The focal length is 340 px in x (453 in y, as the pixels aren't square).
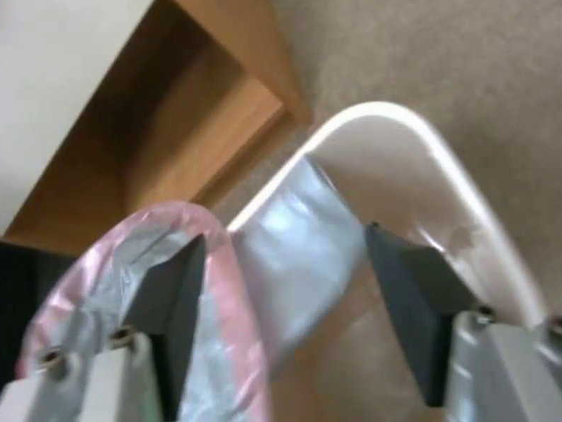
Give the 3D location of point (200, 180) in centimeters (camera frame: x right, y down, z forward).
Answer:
(-13.2, -3.8, 56.0)

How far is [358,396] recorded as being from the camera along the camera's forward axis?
1.406 ft

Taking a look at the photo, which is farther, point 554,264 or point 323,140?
point 554,264

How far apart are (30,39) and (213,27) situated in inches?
6.88

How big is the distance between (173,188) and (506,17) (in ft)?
1.647

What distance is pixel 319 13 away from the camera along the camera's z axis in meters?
0.567

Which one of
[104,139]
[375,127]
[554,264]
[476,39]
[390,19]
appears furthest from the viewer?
[104,139]

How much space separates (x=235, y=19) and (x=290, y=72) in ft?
0.444

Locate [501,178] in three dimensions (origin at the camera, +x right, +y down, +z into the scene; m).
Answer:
(0.239, -0.027, 0.388)

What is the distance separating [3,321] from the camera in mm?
494

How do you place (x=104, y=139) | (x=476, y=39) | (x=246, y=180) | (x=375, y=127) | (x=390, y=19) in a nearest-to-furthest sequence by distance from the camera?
(x=375, y=127), (x=476, y=39), (x=390, y=19), (x=246, y=180), (x=104, y=139)

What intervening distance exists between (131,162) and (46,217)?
7.32 inches

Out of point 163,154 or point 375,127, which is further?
point 163,154

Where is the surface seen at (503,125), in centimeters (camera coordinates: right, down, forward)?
(24.6, -7.1, 39.5)

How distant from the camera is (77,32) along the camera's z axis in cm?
31.9

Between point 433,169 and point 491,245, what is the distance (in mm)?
40

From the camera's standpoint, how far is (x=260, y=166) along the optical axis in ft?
1.892

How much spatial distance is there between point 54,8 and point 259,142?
31.0 centimetres

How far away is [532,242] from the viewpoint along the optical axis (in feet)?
1.191

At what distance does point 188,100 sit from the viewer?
605mm

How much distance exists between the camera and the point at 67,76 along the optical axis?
0.343 m

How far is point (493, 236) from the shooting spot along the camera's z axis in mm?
174

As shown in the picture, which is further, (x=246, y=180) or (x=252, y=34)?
(x=246, y=180)
